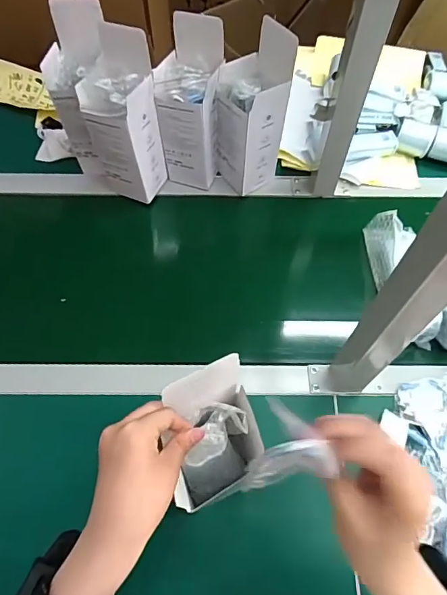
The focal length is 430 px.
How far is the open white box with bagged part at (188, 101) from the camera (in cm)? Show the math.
Endpoints: (192, 13), (180, 184)
Real size ≈ 26.0 cm
Apparent size = √((192 - 180)² + (184 - 13)²) = 171 px
Distance from the camera = focal length · real size / apparent size = 430 · 26.0 / 171 = 65.4 cm
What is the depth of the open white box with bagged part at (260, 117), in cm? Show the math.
Endpoints: (267, 15), (236, 193)
Real size ≈ 27.4 cm
Apparent size = √((267 - 236)² + (193 - 15)²) = 181 px
Distance from the camera = focal length · real size / apparent size = 430 · 27.4 / 181 = 65.1 cm
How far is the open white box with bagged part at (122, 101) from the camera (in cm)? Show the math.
Endpoints: (104, 21), (131, 199)
Real size ≈ 26.6 cm
Apparent size = √((131 - 104)² + (199 - 21)²) = 180 px
Distance from the camera = focal length · real size / apparent size = 430 · 26.6 / 180 = 63.5 cm
